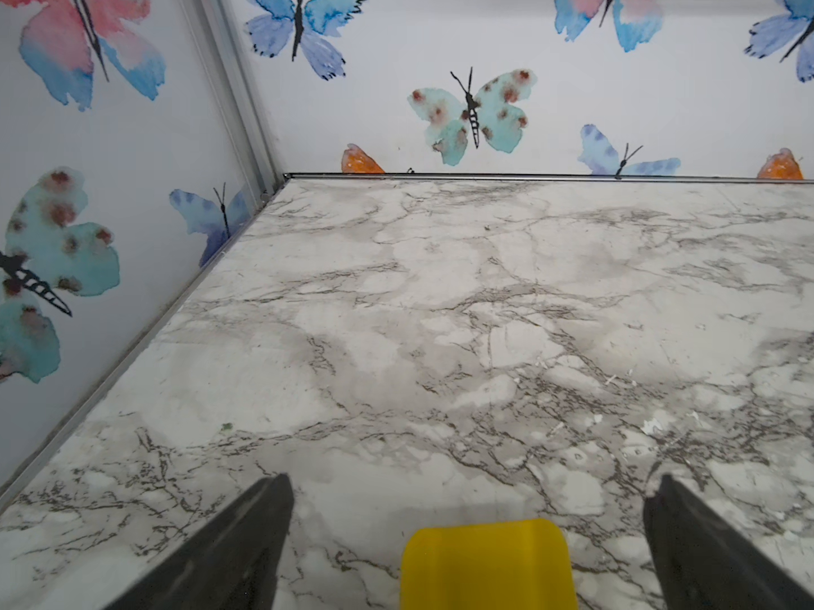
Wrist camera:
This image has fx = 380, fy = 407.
Advance the TCP 0.05 m along its approach direction: would it remain short of the yellow toy shovel at pixel <487, 566>? Write 1 for yes and 0 for no. 0
Gripper pointing at the yellow toy shovel at pixel <487, 566> with under 0.035 m of offset from its axis? Write 1 for yes and 0 for no. 0
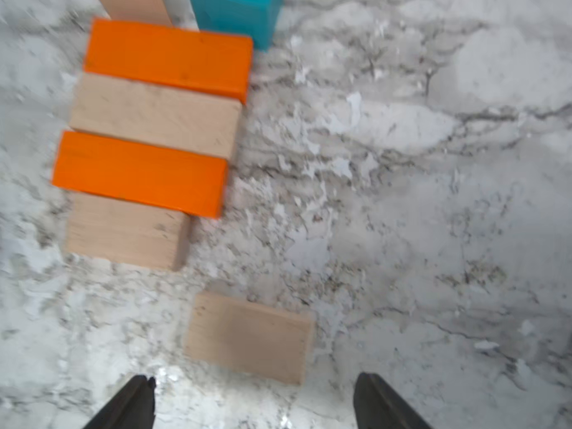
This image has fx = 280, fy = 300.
Advance the TCP 0.061 m along its approach direction: would it remain short of the small tan wooden block? Write 1 for yes and 0 for no. 0
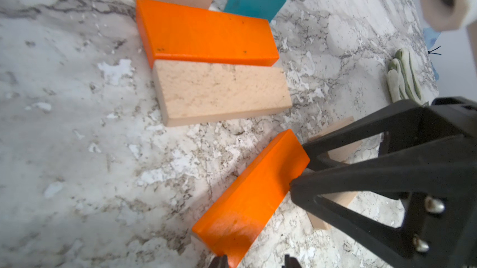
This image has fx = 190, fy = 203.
Advance the TCP 0.03 m along its approach direction: would it remain short of the tan bar at pixel <223, 93>? Write 1 for yes and 0 for no. 1
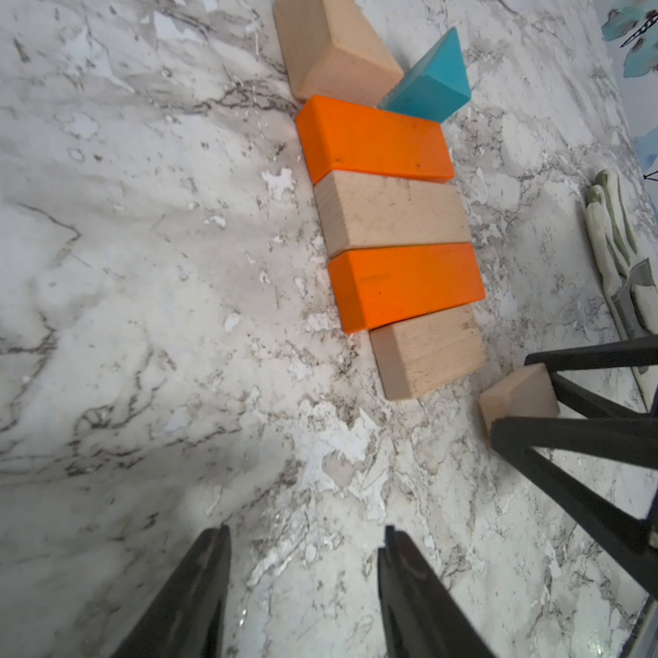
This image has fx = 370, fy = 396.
Advance the TCP 0.048 m along its approach direction: would it remain short of the tan triangle at pixel <334, 51>? Write 1 for yes and 0 for no. 1
